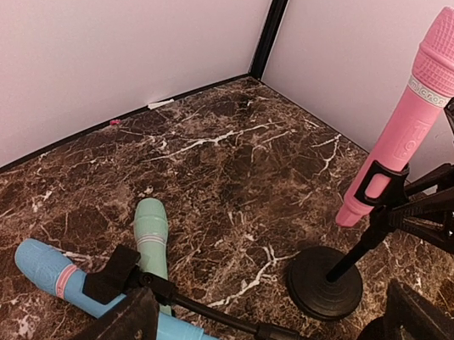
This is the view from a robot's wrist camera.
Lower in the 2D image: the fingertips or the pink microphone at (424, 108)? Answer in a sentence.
In the 2D image, the fingertips appear lower than the pink microphone at (424, 108).
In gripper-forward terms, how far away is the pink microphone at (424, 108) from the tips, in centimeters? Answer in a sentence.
The axial distance from the jaws to the pink microphone at (424, 108) is 13.4 cm.
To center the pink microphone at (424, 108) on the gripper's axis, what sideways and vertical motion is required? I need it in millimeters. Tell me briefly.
Shift 120 mm to the right and 36 mm up.
